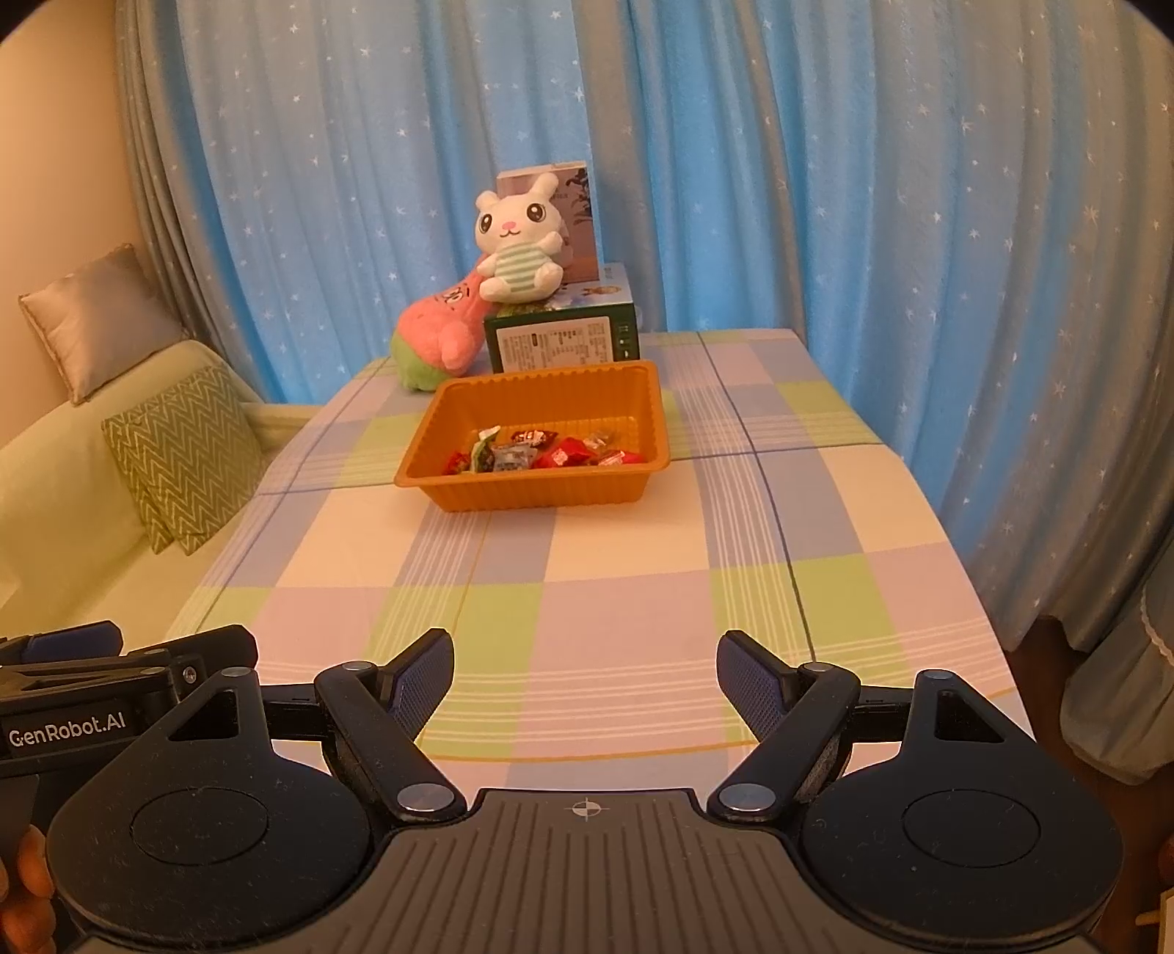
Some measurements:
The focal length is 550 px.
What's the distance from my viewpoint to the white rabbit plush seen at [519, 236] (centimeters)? around 67.3 cm
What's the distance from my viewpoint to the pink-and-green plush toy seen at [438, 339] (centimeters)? around 77.4 cm
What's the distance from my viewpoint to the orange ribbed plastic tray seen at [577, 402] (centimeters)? around 67.8 cm
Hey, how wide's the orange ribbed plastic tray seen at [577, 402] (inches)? around 10.9 in
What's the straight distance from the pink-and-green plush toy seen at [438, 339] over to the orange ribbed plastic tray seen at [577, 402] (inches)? around 10.2 in
